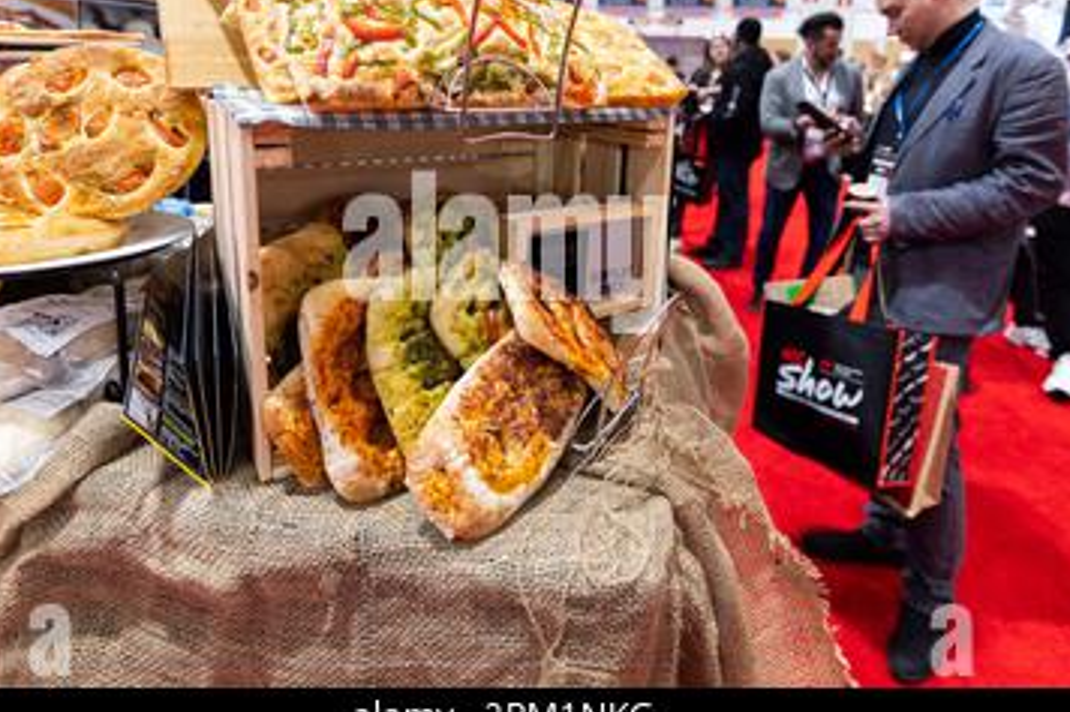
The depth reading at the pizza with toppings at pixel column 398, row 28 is 110.3 centimetres.
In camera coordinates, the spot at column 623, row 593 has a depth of 105.1 centimetres.
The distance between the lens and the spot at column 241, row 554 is 111.0 centimetres.
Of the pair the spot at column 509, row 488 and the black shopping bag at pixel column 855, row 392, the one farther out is the black shopping bag at pixel column 855, row 392.
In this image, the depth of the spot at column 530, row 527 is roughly 112.1 centimetres.
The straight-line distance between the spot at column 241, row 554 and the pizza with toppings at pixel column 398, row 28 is 62.5 centimetres.
